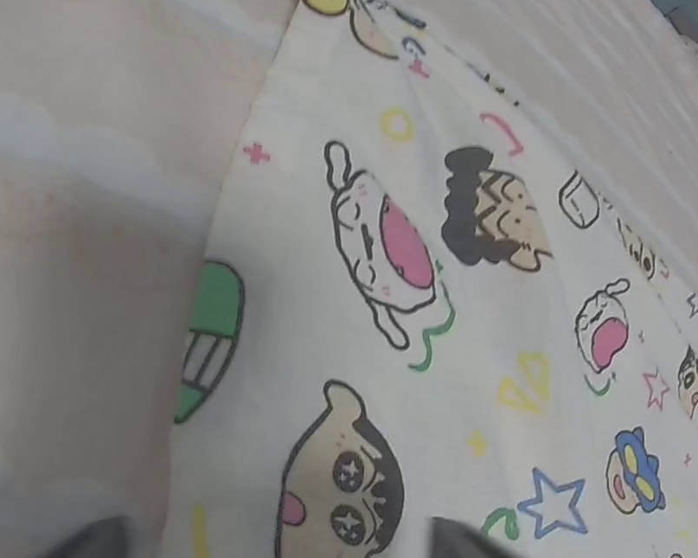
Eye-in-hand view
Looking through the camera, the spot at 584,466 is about 6.1 inches away.
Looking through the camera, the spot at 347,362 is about 4.5 inches away.
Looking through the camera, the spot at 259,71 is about 5.3 inches away.
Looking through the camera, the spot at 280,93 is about 5.4 inches away.
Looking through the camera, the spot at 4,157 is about 3.3 inches away.
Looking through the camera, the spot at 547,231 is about 7.4 inches away.
